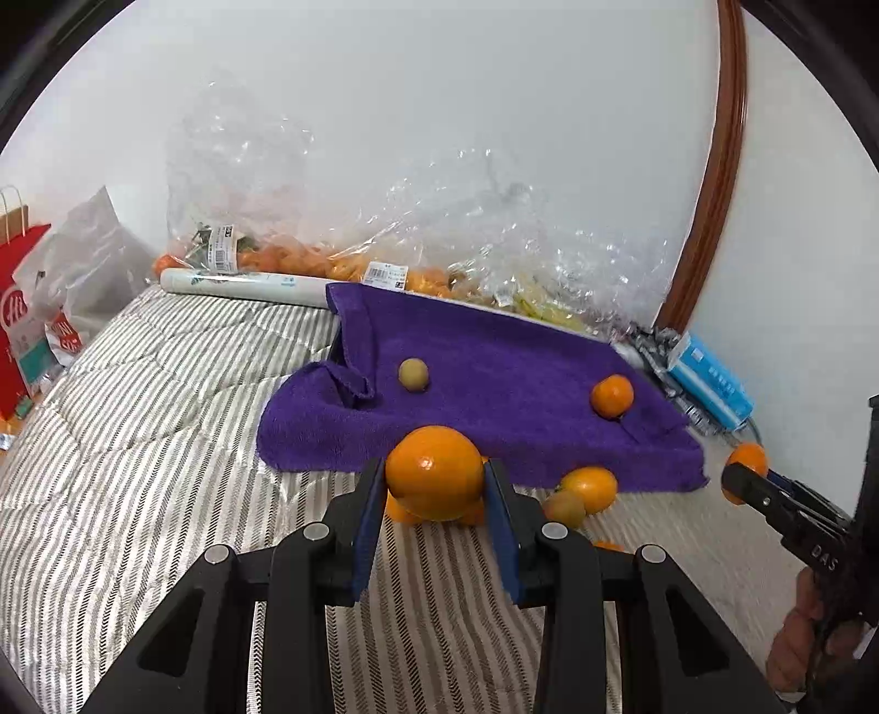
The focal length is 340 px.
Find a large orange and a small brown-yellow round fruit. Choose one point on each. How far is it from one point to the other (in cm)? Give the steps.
Large orange: pixel (434, 469), depth ≈ 10.9 cm
Small brown-yellow round fruit: pixel (413, 375), depth ≈ 25.6 cm
Gap across the image ≈ 3.7 cm
Depth gap = 25.6 − 10.9 = 14.7 cm
Total distance = √(gap across the image² + depth gap²) = √(3.7² + 14.7²) = 15.2 cm
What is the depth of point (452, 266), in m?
0.44
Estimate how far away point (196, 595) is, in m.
0.05
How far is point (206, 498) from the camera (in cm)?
14.4
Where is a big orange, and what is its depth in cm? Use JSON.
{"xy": [611, 397], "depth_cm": 28.9}
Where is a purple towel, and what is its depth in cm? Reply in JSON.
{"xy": [511, 383], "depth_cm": 31.5}
